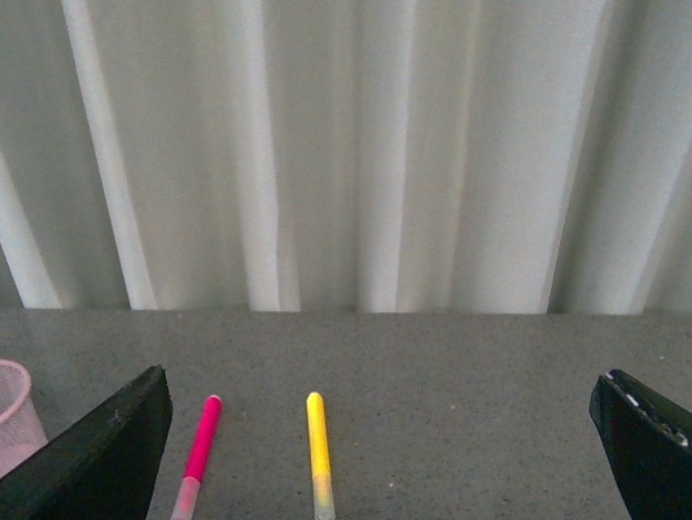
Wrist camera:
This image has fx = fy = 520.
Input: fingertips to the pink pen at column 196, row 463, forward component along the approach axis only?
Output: The fingertips would draw even with the pink pen at column 196, row 463 after a forward move of 8.4 in.
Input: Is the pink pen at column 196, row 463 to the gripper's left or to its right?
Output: Relative to the gripper, the pink pen at column 196, row 463 is on the left.
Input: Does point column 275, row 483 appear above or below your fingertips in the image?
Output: In the image, point column 275, row 483 is below the fingertips.
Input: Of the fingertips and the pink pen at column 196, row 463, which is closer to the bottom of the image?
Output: The pink pen at column 196, row 463 is closer to the bottom edge than the fingertips.
